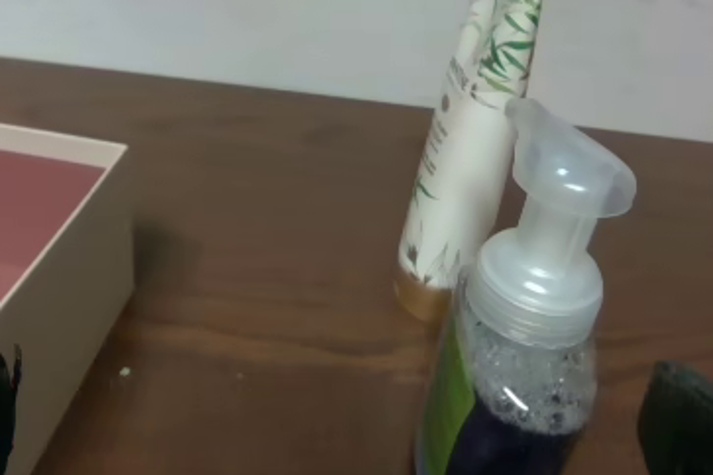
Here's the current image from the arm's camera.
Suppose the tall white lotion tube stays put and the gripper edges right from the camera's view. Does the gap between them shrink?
yes
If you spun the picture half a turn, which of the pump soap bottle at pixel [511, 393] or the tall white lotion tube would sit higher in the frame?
the pump soap bottle
